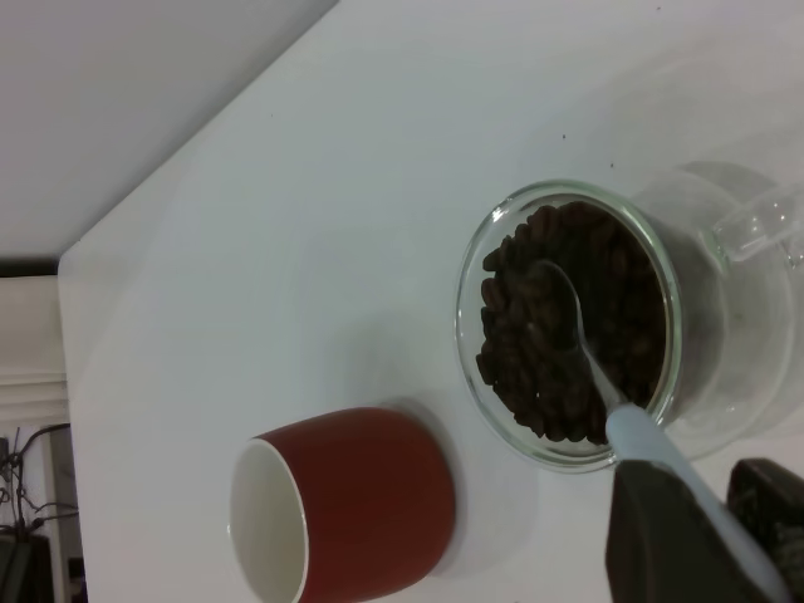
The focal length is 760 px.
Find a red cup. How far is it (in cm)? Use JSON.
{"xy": [342, 511], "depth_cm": 33.6}
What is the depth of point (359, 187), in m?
0.442
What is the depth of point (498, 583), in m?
0.363
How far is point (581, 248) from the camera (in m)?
0.231
